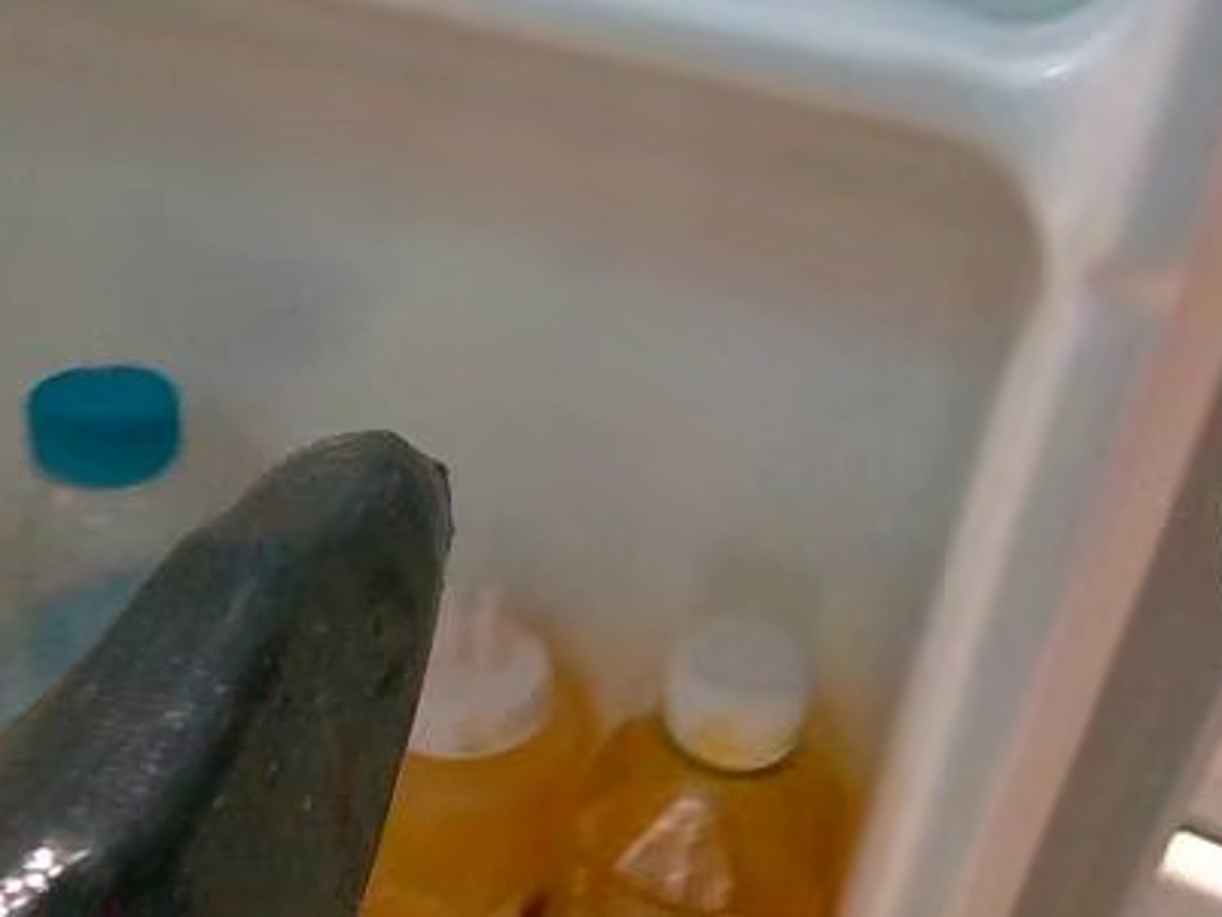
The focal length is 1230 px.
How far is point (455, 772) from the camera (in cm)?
27.0
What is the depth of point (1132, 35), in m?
0.143
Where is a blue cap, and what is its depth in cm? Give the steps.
Pixel: (102, 421)
Opposite edges: (103, 367), (103, 485)
Size in the image = 485 - 367 = 118 px
Real size ~ 2.6 cm
Depth = focal length * real size / size in the image = 1230 * 2.6 / 118 = 27.1 cm
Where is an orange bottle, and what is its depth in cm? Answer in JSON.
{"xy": [711, 824], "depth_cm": 25.3}
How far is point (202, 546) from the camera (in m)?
0.074
